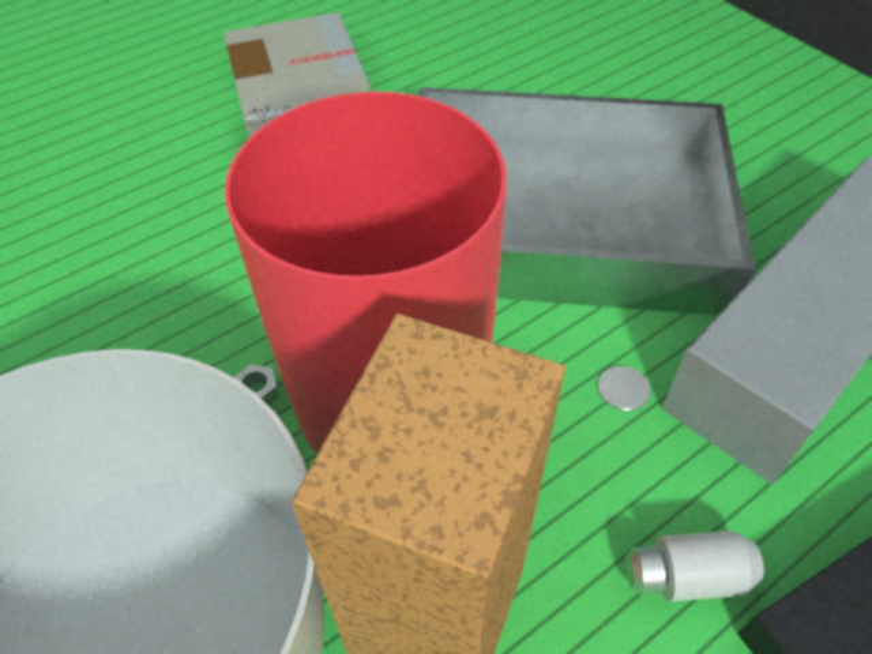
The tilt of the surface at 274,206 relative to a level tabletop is 90°.
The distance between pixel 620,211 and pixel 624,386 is 12.2 cm.
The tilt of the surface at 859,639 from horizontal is 0°.
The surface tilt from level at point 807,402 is 0°.
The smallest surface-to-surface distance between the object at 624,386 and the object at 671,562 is 7.0 cm.
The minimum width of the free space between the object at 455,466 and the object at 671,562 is 4.2 cm.
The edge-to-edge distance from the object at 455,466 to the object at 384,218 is 2.1 cm.
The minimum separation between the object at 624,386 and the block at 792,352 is 0.8 cm.
